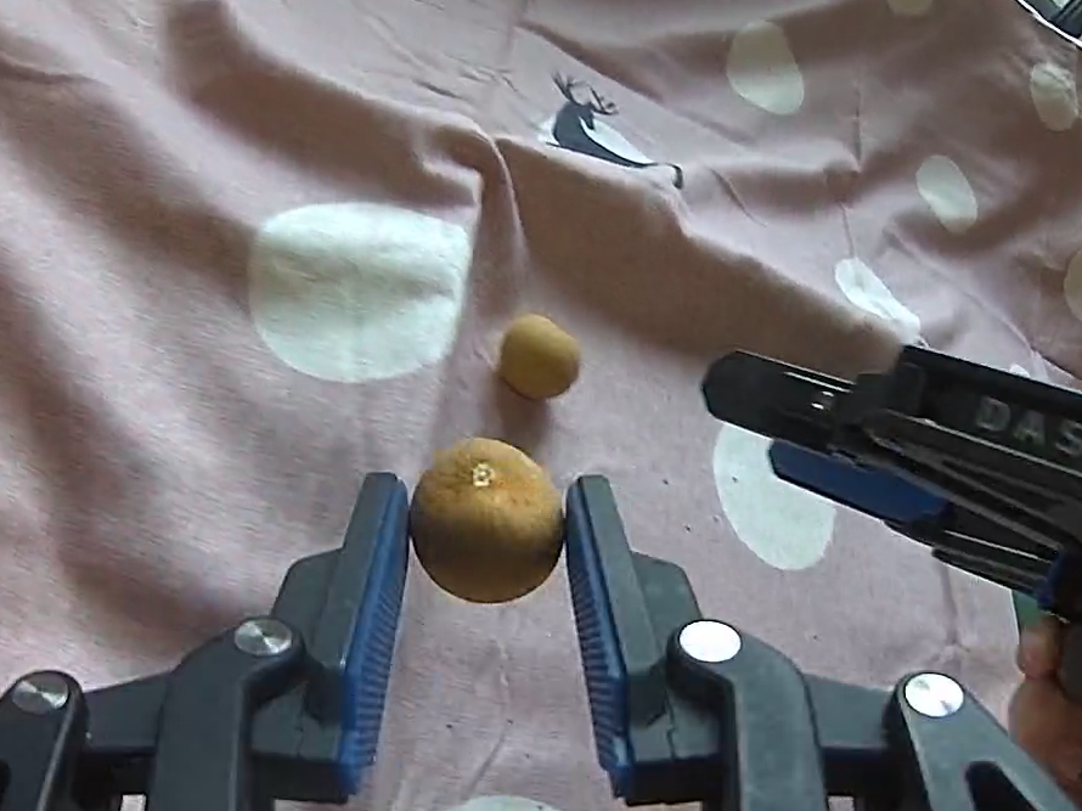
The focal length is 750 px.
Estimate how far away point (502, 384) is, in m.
0.243
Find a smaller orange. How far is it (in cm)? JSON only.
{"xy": [539, 356], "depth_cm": 23.3}
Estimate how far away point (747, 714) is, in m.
0.064
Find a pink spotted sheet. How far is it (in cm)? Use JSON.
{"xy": [7, 308], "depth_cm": 16.5}
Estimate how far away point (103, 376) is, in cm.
16.8
